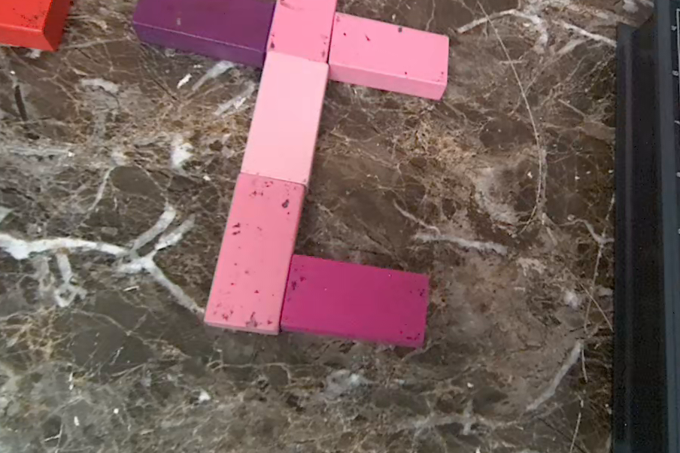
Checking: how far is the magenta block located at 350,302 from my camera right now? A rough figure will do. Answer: approximately 8 inches
